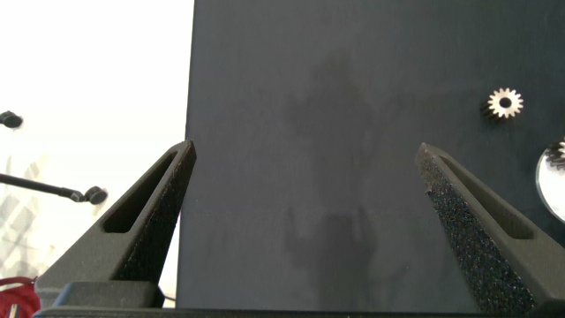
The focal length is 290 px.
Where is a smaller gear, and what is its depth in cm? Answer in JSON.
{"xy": [503, 106], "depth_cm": 39.5}
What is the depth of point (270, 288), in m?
0.436
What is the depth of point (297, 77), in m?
0.479
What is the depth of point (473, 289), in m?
0.087
